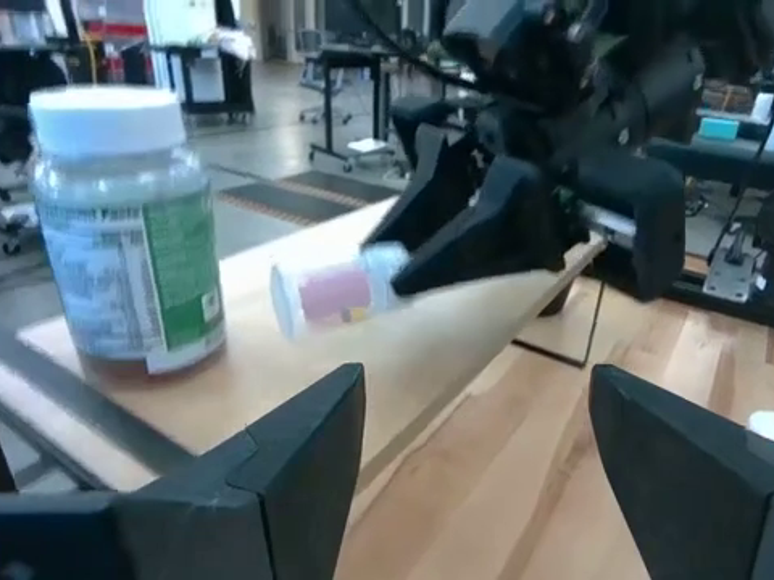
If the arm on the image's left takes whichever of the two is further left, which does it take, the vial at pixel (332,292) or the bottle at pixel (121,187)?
the bottle
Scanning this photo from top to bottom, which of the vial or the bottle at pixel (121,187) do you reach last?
the vial
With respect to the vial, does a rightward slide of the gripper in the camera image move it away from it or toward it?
away from it
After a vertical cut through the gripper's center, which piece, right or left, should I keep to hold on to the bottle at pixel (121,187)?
left
